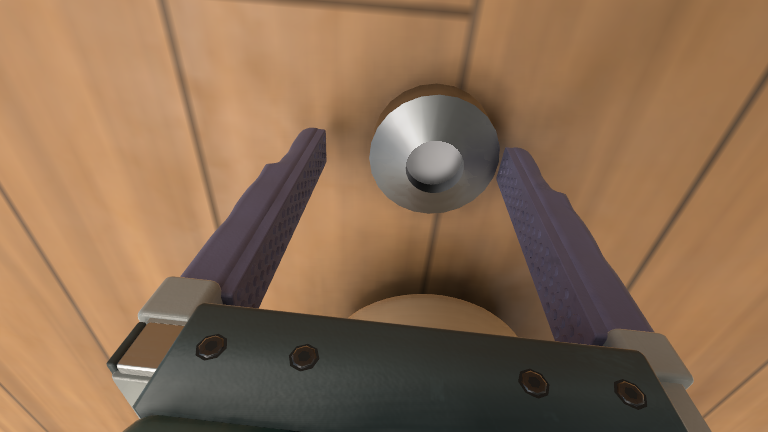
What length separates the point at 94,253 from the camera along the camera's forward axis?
239 millimetres

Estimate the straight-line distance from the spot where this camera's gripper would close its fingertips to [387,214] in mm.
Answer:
51

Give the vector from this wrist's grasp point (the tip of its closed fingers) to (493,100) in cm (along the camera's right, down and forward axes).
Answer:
(3.8, -2.5, 0.0)

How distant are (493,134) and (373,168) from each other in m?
0.056

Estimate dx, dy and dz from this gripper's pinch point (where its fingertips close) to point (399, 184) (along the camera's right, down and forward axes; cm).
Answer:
(-0.6, 1.4, 0.2)

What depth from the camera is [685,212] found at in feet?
0.633

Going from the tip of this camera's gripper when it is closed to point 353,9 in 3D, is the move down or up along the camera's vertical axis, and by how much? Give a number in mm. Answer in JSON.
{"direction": "up", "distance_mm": 58}

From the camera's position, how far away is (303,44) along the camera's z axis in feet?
0.516

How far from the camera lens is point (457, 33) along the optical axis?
15.1 centimetres

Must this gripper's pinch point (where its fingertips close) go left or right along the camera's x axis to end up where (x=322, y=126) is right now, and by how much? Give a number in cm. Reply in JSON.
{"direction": "left", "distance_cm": 4.4}

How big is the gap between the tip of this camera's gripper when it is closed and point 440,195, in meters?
0.023

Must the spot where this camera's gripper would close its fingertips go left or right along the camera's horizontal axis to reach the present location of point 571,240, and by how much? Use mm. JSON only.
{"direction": "right", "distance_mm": 42}

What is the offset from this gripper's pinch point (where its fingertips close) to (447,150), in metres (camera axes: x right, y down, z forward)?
(0.016, -0.001, -0.003)

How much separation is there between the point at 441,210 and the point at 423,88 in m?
0.059

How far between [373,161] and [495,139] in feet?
0.183

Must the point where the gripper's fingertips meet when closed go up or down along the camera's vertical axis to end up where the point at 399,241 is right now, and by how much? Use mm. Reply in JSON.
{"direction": "down", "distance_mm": 44}

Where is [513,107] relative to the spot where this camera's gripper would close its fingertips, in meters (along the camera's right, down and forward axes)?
(0.047, -0.022, 0.002)

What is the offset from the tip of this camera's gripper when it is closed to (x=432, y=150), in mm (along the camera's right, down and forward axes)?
(9, -1, -3)

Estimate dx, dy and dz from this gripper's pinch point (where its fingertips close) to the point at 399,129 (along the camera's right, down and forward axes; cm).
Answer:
(-0.7, -0.9, -1.1)

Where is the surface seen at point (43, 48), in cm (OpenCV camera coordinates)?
(-15.8, -7.8, 16.5)
